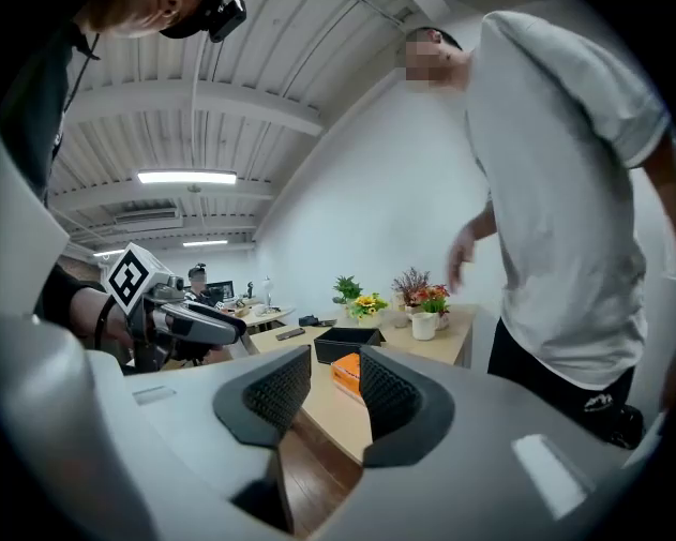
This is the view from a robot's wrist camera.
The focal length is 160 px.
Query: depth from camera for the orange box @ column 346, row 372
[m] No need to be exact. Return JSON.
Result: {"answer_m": 0.36}
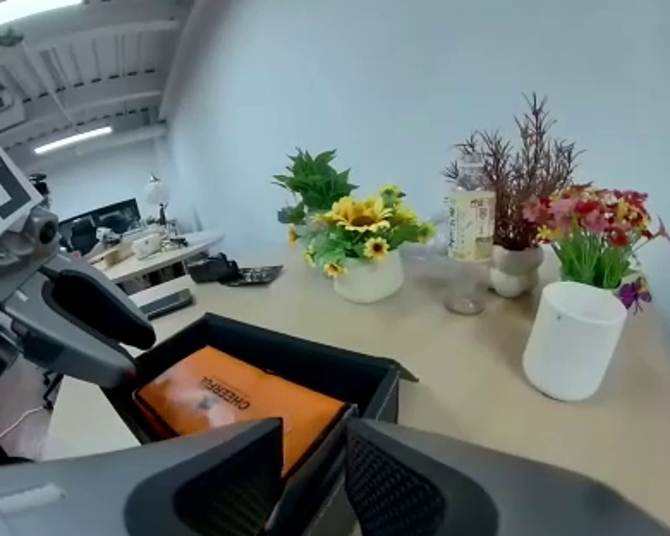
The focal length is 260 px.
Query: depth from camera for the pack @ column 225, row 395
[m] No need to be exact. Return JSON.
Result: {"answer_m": 0.15}
